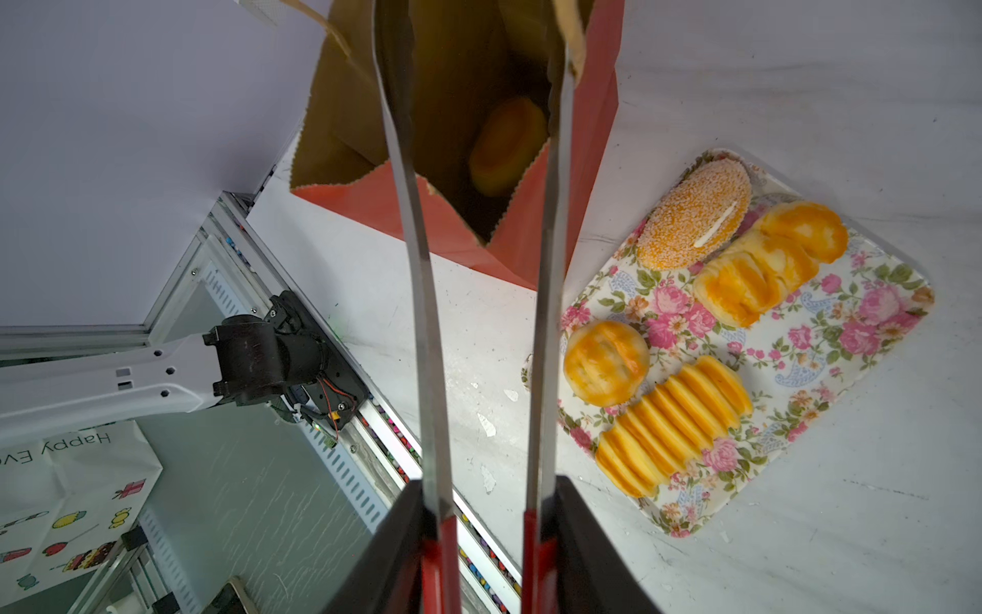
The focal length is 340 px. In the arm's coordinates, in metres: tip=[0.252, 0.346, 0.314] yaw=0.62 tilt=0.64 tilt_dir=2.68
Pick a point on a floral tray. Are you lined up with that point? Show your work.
Floral tray: at (876, 308)
Where the gripper would land if it went straight down: (487, 497)
Gap right in the picture ≈ 0.253 m
Gap up in the picture ≈ 0.067 m
Picture right, in the arm's axes = (cos(yaw), sin(yaw)) = (cos(0.62), sin(0.62)) = (0.814, 0.581)
Picture up, in the arm's axes = (-sin(yaw), cos(yaw)) = (-0.581, 0.814)
Move = gap right × picture right + gap up × picture up = 0.253 × (0.814, 0.581) + 0.067 × (-0.581, 0.814) = (0.167, 0.202) m
Target = tip + move = (0.252, 0.346) + (0.167, 0.202) = (0.419, 0.548) m
Distance to move = √(0.167² + 0.202²) = 0.262 m
Lined up (within 0.02 m)? 0.262 ≥ 0.02, so no
